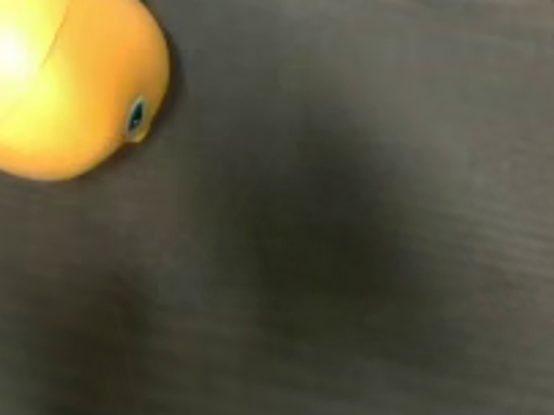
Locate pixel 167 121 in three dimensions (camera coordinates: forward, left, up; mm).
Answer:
(283, 35, 28)

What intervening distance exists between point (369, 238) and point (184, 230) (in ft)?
0.19

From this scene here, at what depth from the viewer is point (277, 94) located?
29.3cm

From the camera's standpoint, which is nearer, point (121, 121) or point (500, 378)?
point (121, 121)

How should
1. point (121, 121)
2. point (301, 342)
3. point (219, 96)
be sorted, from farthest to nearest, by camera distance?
point (219, 96), point (301, 342), point (121, 121)

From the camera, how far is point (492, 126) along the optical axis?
0.978 ft

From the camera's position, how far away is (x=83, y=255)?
263 mm

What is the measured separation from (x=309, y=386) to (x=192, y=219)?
60 mm

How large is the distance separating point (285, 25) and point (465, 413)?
138mm

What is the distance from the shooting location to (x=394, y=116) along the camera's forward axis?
0.29m

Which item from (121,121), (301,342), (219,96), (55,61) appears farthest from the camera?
(219,96)

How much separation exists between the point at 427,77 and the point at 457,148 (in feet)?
0.09

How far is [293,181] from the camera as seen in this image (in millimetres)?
281

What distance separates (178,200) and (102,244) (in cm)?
2.6

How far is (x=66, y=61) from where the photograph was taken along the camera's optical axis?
22.2 cm

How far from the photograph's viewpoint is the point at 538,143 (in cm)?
29.8

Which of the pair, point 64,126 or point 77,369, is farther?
point 77,369

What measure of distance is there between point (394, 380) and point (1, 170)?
5.19 inches

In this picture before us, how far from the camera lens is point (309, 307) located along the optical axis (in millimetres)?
266

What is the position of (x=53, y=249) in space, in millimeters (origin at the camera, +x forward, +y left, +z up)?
(263, 65, -12)

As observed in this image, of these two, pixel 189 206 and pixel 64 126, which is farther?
pixel 189 206

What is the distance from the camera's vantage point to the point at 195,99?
288 mm

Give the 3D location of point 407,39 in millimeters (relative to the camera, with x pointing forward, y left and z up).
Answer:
(308, -46, 59)
